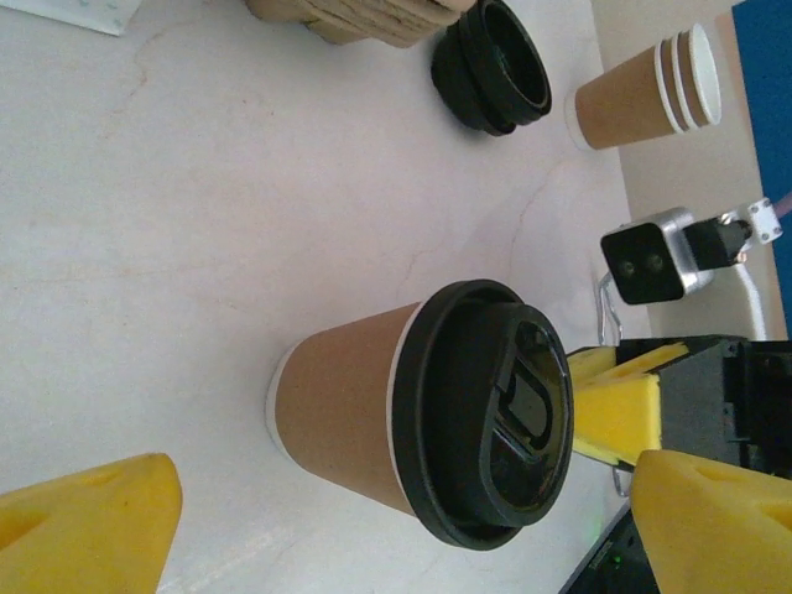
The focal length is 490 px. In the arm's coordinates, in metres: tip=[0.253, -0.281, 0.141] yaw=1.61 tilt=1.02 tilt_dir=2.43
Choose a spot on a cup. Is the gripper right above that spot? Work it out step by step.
Cup: at (430, 407)
Going straight down, the gripper lands at: (154, 446)
Gap right in the image ≈ 0.037 m
Gap up in the image ≈ 0.013 m
Image right, in the arm's axes = (cos(yaw), sin(yaw)) = (cos(1.61), sin(1.61)) = (-0.039, 0.999)
Image up, in the arm's axes = (-sin(yaw), cos(yaw)) = (-0.999, -0.039)
Move = gap right × image right + gap up × image up = 0.037 × (-0.039, 0.999) + 0.013 × (-0.999, -0.039) = (-0.014, 0.036) m
New position = tip + move = (0.253, -0.281) + (-0.014, 0.036) = (0.239, -0.245) m
Distance to move = √((-0.014)² + 0.036²) = 0.039 m
Lined up (within 0.02 m)? 0.039 ≥ 0.02, so no
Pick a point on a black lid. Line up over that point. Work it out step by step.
Black lid: at (483, 386)
Going straight down, the gripper lands at: (154, 446)
Gap right in the image ≈ 0.041 m
Gap up in the image ≈ 0.018 m
Image right, in the arm's axes = (cos(yaw), sin(yaw)) = (cos(1.61), sin(1.61)) = (-0.039, 0.999)
Image up, in the arm's axes = (-sin(yaw), cos(yaw)) = (-0.999, -0.039)
Move = gap right × image right + gap up × image up = 0.041 × (-0.039, 0.999) + 0.018 × (-0.999, -0.039) = (-0.020, 0.040) m
New position = tip + move = (0.253, -0.281) + (-0.020, 0.040) = (0.233, -0.241) m
Distance to move = √((-0.020)² + 0.040²) = 0.045 m
Lined up already (within 0.02 m)? 0.045 ≥ 0.02, so no
